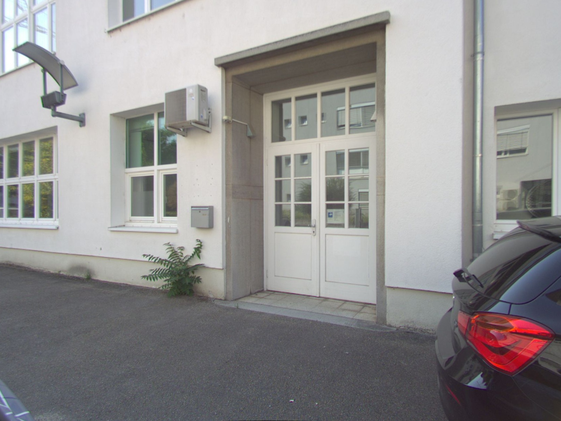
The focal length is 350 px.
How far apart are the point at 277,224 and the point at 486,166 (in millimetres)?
3027

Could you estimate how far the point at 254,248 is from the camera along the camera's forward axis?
5.59m

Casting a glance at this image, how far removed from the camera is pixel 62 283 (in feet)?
23.2

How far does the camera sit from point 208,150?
5268 mm

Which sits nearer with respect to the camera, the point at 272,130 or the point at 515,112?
the point at 515,112

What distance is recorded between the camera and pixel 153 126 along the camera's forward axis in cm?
625

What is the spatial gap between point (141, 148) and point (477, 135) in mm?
6010

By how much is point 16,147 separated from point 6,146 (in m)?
0.25

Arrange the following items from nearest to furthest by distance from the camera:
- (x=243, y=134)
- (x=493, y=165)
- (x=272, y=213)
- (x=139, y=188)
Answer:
1. (x=493, y=165)
2. (x=243, y=134)
3. (x=272, y=213)
4. (x=139, y=188)

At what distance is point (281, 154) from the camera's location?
5.79 meters

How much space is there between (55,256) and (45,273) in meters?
0.44

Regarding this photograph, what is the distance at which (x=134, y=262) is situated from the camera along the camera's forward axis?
6171 millimetres

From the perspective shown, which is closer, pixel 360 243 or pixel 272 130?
pixel 360 243

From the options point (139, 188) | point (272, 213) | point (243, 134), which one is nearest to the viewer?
point (243, 134)

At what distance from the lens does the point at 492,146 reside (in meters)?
4.04

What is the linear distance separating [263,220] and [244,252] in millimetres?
680

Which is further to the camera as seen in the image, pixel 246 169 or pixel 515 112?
pixel 246 169

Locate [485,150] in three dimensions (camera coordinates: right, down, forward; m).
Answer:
(2.27, -0.65, 3.95)

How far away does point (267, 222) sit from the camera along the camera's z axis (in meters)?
5.82

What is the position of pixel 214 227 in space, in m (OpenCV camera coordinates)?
(-1.00, 0.25, 5.25)

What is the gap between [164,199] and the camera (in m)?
6.30

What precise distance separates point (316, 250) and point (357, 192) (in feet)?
13.7

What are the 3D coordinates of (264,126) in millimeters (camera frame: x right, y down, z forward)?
(-270, -1342, 5774)
